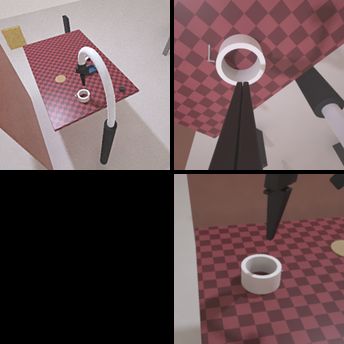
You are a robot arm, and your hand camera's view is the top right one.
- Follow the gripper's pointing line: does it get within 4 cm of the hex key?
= No
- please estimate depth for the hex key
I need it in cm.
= 28.7
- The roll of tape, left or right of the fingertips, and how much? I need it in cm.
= 1.1 left
